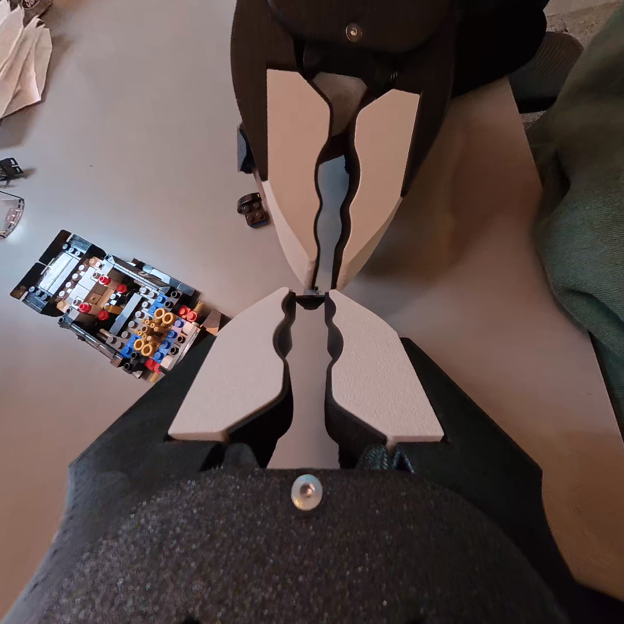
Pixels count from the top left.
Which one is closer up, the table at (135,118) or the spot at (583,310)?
The spot at (583,310)

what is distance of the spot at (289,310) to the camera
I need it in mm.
116 mm

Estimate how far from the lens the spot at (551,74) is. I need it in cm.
24.0 cm

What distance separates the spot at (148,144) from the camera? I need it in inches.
10.7 in

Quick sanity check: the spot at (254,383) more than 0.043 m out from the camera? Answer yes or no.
Yes

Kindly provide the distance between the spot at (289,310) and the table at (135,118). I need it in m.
0.329 m

